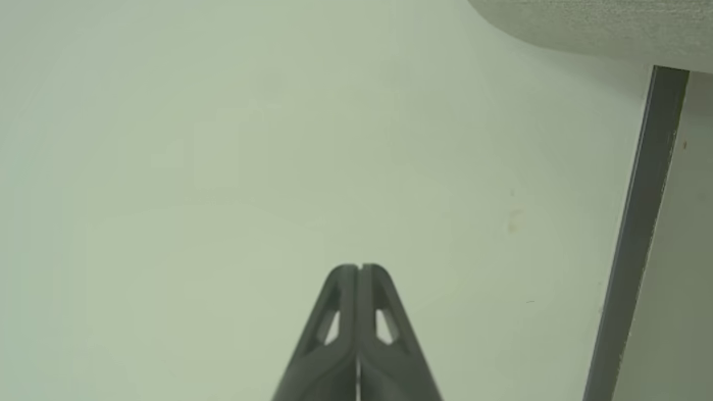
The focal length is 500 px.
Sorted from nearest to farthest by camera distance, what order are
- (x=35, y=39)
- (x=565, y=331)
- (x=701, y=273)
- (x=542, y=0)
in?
1. (x=542, y=0)
2. (x=35, y=39)
3. (x=701, y=273)
4. (x=565, y=331)

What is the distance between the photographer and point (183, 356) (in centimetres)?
66.6

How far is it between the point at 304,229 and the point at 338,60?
19.8cm

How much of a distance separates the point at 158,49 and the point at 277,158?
16.0 cm

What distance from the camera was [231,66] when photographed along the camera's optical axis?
0.547 meters

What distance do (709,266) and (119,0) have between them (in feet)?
2.322

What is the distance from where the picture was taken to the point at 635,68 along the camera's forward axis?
0.590 meters

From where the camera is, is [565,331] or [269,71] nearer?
[269,71]

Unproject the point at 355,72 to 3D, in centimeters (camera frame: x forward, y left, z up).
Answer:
(56.2, 0.0, 13.6)

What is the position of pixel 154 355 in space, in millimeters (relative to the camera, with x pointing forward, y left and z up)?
(659, 269, -206)

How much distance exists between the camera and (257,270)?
0.634 metres

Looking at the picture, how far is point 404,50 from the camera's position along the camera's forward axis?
1.830 feet

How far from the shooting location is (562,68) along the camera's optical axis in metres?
0.582

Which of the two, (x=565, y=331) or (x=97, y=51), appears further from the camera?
(x=565, y=331)

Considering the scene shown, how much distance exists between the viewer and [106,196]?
1.899 feet

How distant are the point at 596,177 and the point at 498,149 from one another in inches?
5.58

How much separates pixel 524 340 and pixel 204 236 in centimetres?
47.4

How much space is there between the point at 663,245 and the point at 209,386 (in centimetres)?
65.7

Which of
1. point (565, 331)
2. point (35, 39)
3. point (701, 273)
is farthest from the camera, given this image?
point (565, 331)

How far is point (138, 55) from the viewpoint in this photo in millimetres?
535

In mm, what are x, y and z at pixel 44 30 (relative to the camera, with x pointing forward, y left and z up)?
(516, 301, 164)

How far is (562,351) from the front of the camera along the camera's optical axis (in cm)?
73.1

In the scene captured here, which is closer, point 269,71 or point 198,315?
point 269,71
